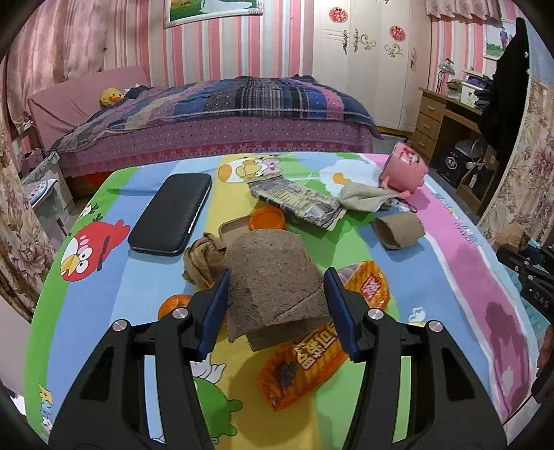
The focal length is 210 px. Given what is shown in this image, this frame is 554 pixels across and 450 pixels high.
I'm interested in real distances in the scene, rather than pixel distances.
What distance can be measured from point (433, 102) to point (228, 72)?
2.44 metres

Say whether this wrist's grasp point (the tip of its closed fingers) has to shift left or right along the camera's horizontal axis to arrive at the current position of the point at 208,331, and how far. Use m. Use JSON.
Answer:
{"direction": "left", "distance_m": 0.026}

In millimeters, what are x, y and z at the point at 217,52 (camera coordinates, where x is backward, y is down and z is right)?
(-2063, -2181, -764)

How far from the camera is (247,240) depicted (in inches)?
4.79

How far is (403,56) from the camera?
1.63 metres

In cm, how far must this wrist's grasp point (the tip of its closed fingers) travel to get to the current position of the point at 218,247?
7.8

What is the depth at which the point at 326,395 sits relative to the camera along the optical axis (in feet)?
0.39

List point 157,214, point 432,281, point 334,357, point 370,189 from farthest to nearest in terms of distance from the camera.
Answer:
point 370,189, point 157,214, point 432,281, point 334,357

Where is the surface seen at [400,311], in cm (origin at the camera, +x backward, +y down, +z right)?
(-16.8, 8.8, 11.9)

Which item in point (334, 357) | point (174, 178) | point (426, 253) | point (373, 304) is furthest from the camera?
point (174, 178)

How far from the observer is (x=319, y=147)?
3.340 feet

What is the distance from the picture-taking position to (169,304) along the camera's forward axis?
0.15 meters

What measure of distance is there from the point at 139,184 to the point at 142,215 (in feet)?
0.39

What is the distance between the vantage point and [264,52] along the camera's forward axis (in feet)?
6.99

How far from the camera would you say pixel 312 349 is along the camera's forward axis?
14.4 cm

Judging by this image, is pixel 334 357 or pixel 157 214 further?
pixel 157 214

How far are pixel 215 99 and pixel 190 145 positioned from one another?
10.47 inches

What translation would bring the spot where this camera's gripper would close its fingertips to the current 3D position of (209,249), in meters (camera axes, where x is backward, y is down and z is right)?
(-0.054, -0.008, -0.060)

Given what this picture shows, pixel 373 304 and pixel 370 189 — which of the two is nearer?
pixel 373 304

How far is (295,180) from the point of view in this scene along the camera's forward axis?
13.08 inches

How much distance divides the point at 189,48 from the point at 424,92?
285.0 centimetres

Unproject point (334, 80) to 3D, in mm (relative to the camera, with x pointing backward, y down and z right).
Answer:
(-1908, -1514, 626)

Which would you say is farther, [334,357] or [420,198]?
[420,198]

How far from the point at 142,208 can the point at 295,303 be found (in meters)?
0.28

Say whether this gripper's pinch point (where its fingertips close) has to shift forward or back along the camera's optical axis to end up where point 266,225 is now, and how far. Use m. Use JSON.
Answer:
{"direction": "forward", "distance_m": 0.112}

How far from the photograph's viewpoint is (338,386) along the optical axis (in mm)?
123

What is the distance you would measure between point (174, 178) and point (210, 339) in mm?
295
